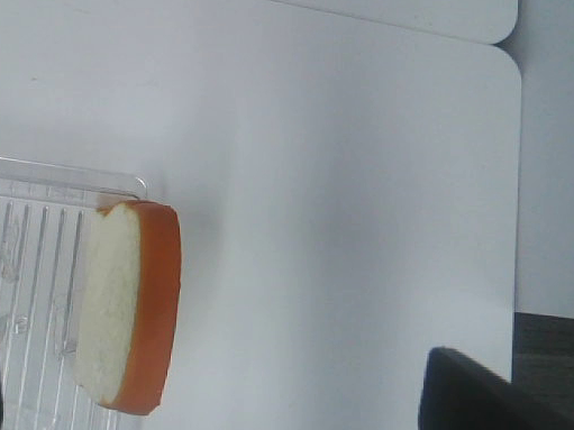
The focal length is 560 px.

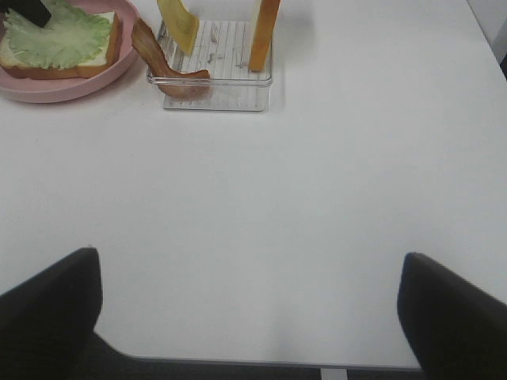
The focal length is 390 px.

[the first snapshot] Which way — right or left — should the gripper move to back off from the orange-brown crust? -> Right
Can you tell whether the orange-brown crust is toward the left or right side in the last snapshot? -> Left
